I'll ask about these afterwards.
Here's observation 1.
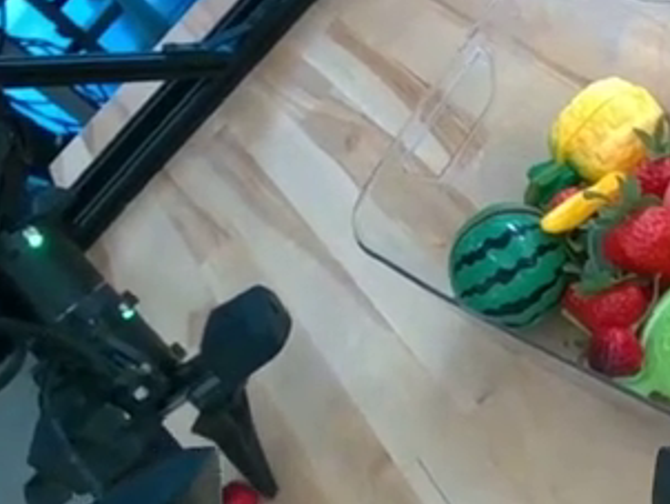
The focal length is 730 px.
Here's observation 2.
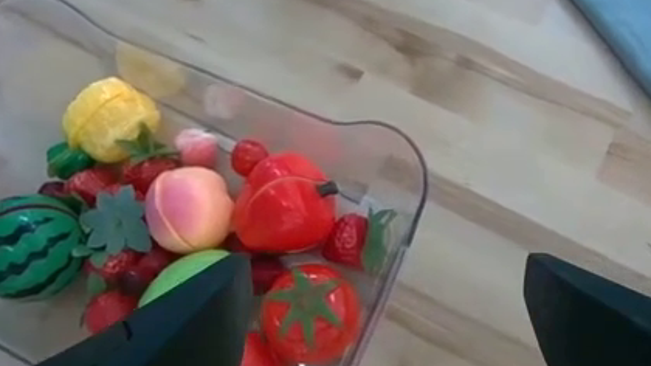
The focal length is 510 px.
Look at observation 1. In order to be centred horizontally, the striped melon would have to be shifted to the left.
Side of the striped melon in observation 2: left.
